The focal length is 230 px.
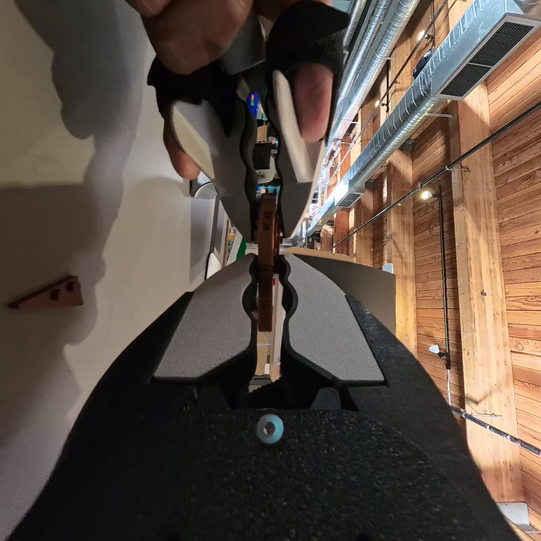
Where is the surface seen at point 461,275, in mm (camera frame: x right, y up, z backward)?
(1990, -57, -2365)

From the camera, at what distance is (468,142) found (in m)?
2.494

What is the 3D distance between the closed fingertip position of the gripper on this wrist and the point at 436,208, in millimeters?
3994

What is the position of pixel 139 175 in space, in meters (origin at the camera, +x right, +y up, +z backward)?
(-0.092, 0.066, -0.159)

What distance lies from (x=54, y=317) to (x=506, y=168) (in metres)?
3.551

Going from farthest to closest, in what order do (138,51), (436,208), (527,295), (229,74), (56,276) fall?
(436,208) → (527,295) → (138,51) → (229,74) → (56,276)

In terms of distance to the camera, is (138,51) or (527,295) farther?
(527,295)

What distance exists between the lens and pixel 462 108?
8.381 feet

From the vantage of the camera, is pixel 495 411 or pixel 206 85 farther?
pixel 495 411

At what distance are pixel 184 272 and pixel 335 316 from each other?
23.5cm

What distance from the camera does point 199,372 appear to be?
0.212ft

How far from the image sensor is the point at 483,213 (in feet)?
7.838

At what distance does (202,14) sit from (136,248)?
13.3 cm

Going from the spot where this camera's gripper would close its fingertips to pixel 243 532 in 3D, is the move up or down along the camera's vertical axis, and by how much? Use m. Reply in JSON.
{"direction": "down", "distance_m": 0.051}

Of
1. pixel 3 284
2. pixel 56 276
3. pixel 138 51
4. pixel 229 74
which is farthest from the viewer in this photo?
pixel 138 51

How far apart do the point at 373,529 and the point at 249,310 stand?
7.5 cm

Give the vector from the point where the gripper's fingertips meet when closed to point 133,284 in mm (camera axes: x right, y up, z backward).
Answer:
(-98, -19, -19)

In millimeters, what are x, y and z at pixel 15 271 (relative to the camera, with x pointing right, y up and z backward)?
(-91, 0, -81)

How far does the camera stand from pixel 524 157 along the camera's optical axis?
2198 millimetres

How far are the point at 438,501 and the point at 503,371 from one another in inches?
124.31

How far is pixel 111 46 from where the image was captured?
0.121 m

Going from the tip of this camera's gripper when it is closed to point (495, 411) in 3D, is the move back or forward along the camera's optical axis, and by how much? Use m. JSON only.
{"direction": "forward", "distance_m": 1.940}

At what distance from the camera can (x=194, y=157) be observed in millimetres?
106

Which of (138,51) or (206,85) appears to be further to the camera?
(138,51)

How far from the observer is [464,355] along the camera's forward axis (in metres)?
2.251

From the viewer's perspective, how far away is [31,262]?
87 mm

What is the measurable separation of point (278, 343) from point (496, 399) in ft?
9.211
